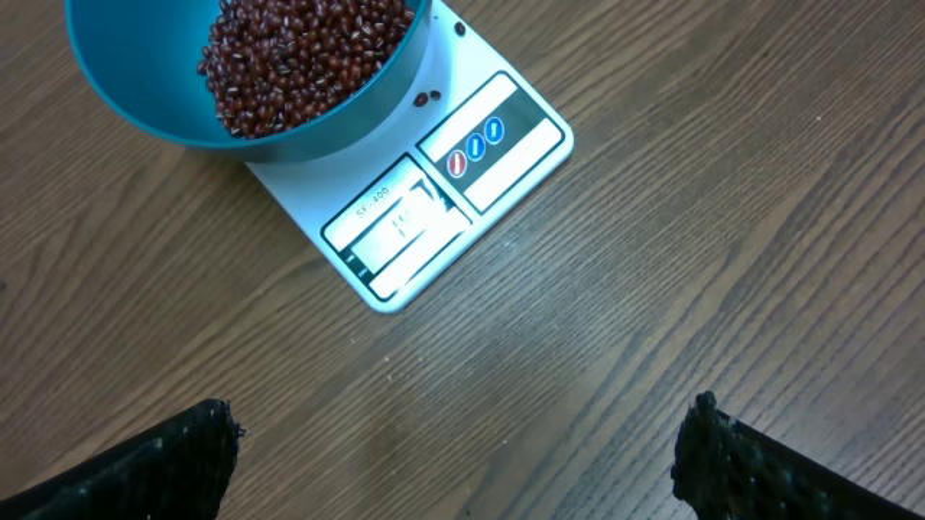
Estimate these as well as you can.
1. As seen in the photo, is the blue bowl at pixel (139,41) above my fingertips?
Yes
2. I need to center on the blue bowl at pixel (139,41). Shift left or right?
left
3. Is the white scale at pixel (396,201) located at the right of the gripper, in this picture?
No
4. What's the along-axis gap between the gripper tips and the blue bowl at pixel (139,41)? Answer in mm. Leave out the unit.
187
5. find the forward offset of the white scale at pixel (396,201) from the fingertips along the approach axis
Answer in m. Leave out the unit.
0.182
